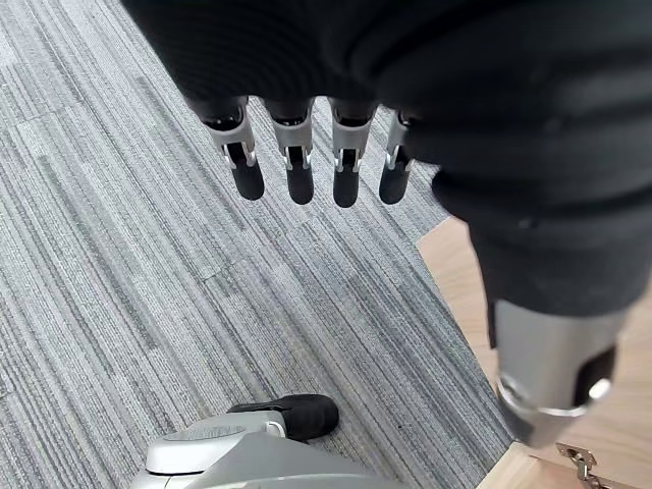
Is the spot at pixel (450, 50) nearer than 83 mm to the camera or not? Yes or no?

Yes.

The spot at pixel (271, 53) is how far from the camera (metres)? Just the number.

0.068

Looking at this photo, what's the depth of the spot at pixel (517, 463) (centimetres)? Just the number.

55.8

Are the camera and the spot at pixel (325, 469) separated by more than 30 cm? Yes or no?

No.

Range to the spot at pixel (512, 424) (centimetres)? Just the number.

7.8

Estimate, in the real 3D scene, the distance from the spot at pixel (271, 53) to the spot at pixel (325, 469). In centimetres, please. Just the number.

18.2

